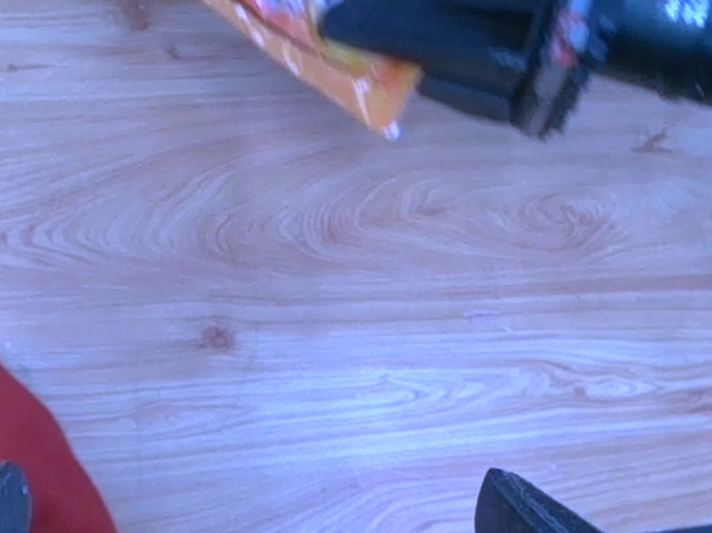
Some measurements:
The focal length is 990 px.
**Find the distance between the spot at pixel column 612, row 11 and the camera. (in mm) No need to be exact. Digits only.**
365

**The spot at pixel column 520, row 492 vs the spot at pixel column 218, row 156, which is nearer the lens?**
spot at pixel column 520, row 492

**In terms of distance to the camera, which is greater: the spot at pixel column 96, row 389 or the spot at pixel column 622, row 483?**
spot at pixel column 622, row 483

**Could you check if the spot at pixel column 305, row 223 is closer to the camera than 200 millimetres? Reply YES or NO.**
NO

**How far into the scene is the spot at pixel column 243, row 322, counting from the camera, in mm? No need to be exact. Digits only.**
464

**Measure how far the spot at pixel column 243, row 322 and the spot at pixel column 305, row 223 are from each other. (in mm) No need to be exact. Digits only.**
59

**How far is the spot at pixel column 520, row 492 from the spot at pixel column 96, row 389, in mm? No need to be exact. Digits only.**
336

